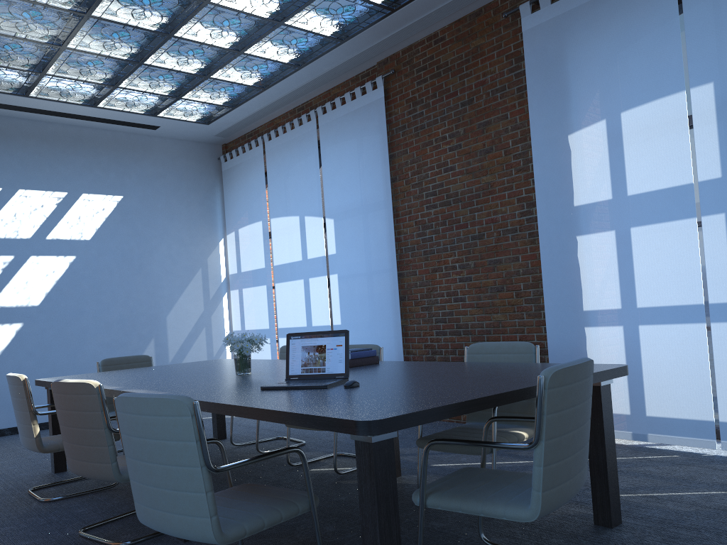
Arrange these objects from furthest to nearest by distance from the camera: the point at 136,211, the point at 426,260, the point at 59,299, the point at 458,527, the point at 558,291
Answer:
1. the point at 136,211
2. the point at 59,299
3. the point at 426,260
4. the point at 558,291
5. the point at 458,527

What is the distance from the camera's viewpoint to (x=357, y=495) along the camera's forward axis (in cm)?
407

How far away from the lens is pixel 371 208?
23.5ft

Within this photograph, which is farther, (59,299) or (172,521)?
(59,299)

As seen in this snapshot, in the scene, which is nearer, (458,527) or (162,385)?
(458,527)

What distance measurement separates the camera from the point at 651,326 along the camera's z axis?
15.7ft

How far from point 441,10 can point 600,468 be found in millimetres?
4557

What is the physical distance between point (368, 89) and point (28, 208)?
4.62 m

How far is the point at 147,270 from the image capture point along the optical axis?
29.6 ft

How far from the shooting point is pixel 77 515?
13.4ft

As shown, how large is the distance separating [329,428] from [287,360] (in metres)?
1.35

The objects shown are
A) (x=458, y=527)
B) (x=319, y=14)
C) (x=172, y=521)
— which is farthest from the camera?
(x=319, y=14)

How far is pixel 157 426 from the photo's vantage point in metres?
2.36

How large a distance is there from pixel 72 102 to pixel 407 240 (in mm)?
4488

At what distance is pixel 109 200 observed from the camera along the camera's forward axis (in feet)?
28.7

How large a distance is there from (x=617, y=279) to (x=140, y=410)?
153 inches

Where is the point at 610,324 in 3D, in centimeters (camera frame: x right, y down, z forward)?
(197, 22, 502)

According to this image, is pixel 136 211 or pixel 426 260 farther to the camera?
pixel 136 211

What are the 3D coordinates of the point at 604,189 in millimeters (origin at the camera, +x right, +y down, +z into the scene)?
(1922, -865, 5016)

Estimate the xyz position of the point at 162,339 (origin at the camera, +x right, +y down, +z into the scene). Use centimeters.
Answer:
(-290, 61, 909)

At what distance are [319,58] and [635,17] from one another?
3.35 meters

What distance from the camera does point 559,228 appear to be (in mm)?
5336

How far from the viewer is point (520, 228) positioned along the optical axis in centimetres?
572
